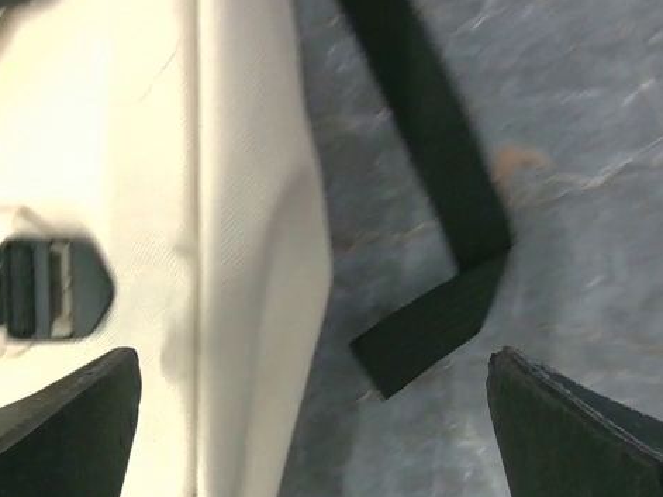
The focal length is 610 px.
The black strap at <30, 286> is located 4 inches from the end effector's fingertips.
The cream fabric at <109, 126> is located 3 inches from the end effector's fingertips.
